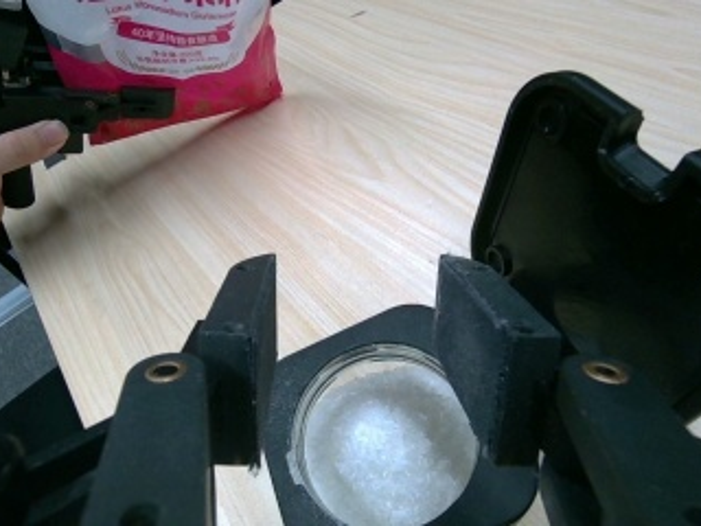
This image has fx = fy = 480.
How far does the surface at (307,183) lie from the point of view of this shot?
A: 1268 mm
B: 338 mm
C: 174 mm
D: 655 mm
B
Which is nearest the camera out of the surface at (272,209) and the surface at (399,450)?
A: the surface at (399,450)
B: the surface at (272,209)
A
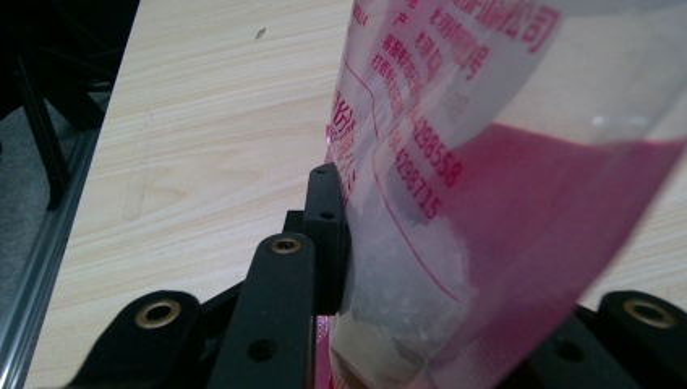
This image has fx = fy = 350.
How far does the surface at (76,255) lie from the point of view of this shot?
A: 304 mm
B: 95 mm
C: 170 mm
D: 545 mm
C
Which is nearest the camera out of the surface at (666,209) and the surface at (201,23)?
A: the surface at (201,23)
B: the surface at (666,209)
B
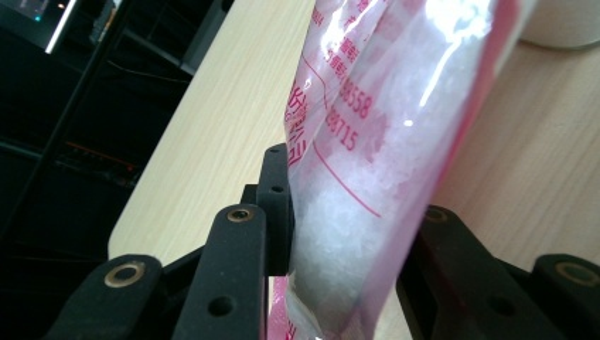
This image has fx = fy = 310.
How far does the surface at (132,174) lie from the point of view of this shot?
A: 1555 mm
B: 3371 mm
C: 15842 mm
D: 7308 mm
A
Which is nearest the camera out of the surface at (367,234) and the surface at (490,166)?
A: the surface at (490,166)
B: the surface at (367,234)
B
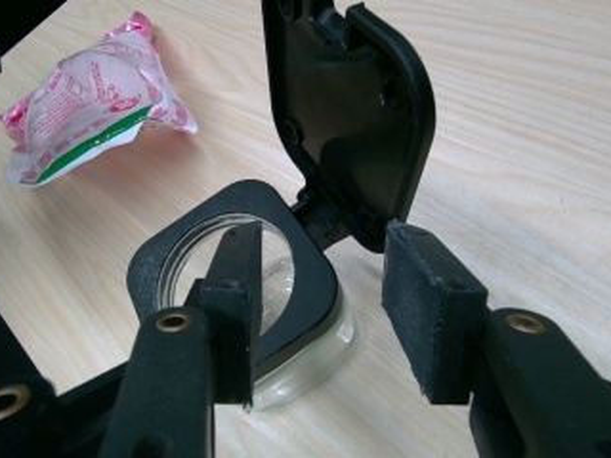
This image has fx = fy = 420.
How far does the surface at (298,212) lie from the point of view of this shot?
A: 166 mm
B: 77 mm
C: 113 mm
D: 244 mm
A
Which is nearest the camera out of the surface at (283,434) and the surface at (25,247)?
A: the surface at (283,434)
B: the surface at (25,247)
A
